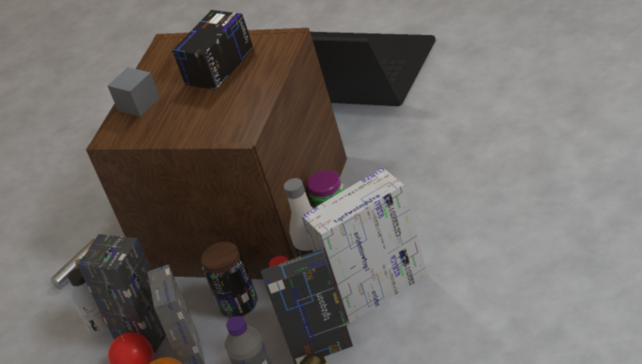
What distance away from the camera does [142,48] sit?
293.8cm

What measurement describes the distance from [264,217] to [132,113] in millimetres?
289

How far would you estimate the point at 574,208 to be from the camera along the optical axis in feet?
7.26

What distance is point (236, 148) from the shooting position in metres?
2.07

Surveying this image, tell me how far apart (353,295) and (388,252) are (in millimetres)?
87

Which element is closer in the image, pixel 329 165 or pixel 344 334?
pixel 344 334

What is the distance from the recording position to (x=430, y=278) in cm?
216.8

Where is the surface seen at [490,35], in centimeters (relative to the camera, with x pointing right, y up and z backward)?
(34.3, 29.6, -265.6)

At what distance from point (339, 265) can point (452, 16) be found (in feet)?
2.84

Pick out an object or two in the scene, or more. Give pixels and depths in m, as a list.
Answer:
- box [122,287]: 2.094 m

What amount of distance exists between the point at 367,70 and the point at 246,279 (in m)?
0.52

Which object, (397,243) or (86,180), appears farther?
(86,180)

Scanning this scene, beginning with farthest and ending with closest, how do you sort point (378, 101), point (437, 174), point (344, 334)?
point (378, 101), point (437, 174), point (344, 334)

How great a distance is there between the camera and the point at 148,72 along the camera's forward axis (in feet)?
7.21

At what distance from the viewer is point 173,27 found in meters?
2.98

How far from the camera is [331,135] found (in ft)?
7.82

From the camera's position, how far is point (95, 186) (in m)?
2.59

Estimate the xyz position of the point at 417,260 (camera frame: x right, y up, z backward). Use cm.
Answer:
(15.8, -12.8, -214.6)
